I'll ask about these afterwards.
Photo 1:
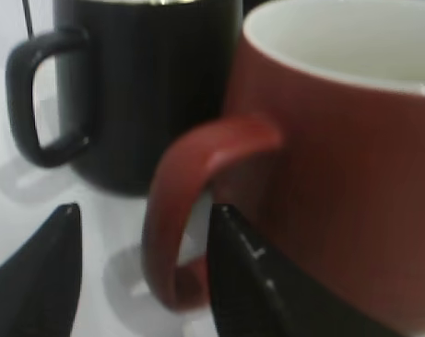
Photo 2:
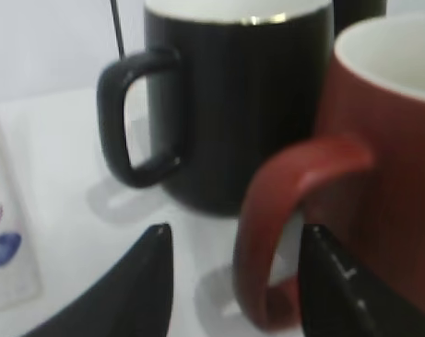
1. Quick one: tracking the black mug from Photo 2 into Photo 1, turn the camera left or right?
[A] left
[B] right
A
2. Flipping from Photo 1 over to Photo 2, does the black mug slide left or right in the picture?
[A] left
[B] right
B
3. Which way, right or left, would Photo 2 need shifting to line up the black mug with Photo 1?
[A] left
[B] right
A
